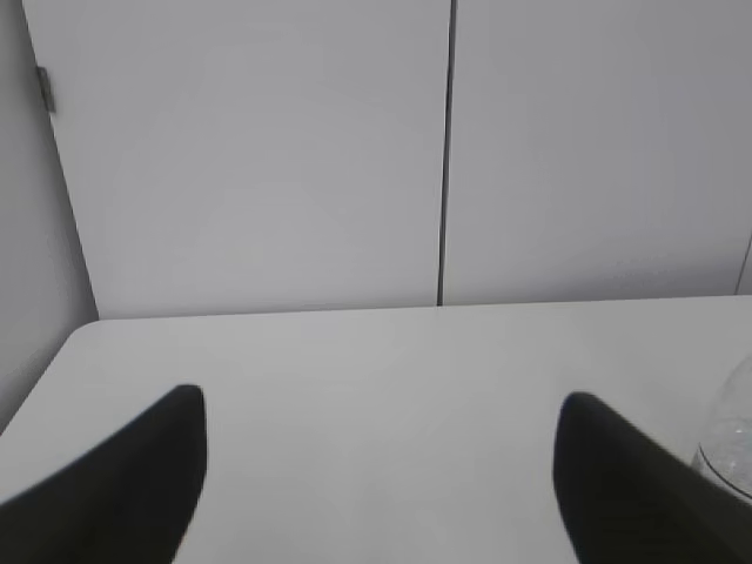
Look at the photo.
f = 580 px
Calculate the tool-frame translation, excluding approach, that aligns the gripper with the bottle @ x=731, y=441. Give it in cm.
18.0 to the right and 11.9 down
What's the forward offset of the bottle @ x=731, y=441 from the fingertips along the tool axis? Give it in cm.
15.0
